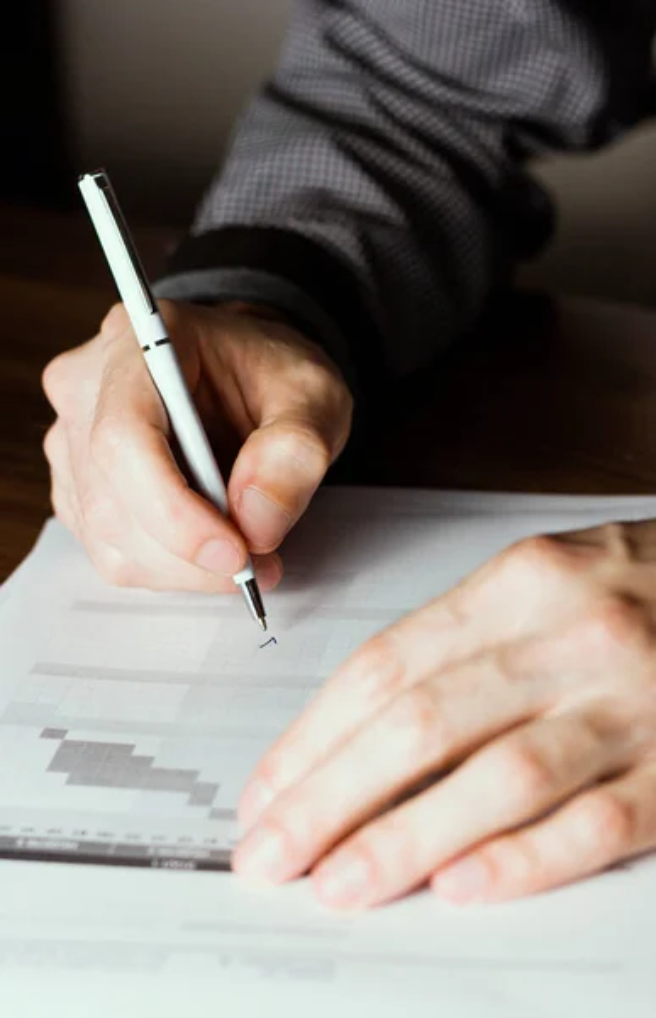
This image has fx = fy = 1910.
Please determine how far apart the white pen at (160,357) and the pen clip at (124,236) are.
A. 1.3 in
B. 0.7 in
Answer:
A
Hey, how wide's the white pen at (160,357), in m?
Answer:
0.008 m
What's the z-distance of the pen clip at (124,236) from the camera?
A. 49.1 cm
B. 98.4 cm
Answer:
A
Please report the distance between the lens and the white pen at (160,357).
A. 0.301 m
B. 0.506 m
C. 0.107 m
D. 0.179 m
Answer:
B
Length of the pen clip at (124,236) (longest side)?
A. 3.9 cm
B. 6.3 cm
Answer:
A
